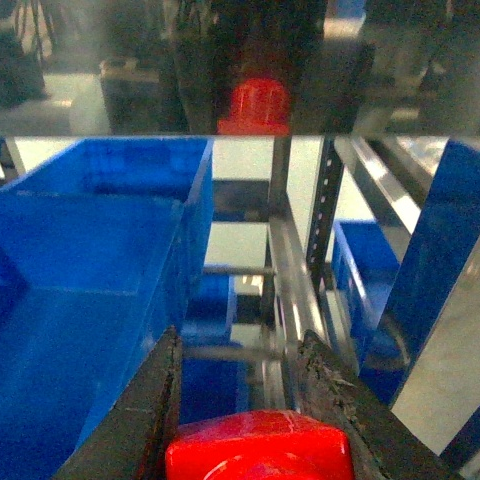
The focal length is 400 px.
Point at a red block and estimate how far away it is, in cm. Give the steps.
Position in the image: (255, 449)
Endpoints: (170, 445), (348, 445)
Size in the image = 348 − 170 = 178 px
Actual size ≈ 3.2 cm
Depth = focal length × actual size / size in the image = 400 × 3.2 / 178 = 7.2 cm
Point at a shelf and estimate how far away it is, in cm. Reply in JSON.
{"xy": [281, 249], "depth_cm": 76.8}
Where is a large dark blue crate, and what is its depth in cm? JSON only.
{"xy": [47, 300], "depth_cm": 61.3}
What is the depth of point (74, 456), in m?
0.063
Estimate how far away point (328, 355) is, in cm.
8.4
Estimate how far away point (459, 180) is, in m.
0.125
